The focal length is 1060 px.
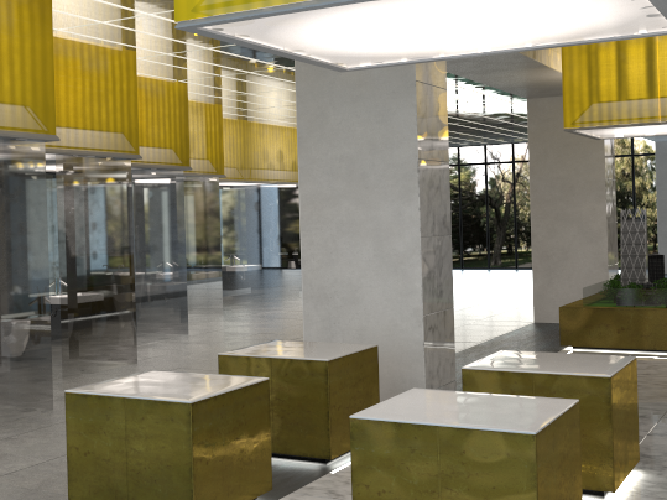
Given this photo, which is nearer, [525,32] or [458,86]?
[525,32]

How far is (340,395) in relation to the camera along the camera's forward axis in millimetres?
11921

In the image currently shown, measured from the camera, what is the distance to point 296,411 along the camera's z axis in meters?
11.8

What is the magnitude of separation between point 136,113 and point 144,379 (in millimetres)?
10567

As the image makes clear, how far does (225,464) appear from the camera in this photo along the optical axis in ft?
30.8

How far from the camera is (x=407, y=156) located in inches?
568

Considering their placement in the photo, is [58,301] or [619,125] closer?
[619,125]

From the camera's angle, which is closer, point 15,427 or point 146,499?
point 146,499

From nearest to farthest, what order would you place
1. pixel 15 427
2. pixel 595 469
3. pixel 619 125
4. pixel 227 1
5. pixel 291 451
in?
1. pixel 227 1
2. pixel 595 469
3. pixel 291 451
4. pixel 15 427
5. pixel 619 125

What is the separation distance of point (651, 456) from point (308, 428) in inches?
145

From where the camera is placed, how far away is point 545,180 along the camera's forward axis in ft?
90.9

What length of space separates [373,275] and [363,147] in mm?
1683

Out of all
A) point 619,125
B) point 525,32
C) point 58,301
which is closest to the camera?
point 525,32

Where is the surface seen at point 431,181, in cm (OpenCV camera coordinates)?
(121, -91, 1488)

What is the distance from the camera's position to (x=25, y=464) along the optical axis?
1129cm

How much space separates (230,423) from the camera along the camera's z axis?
9.49 m

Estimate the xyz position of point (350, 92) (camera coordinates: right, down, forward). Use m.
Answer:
(0.20, -2.10, 14.67)

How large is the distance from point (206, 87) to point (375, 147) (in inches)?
473

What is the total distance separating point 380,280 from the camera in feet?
48.0

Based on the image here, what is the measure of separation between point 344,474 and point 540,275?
1713cm

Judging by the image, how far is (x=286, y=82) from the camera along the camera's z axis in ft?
84.7

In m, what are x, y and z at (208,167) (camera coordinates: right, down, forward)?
(-3.32, -2.24, 29.12)

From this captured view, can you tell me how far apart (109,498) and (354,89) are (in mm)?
7311
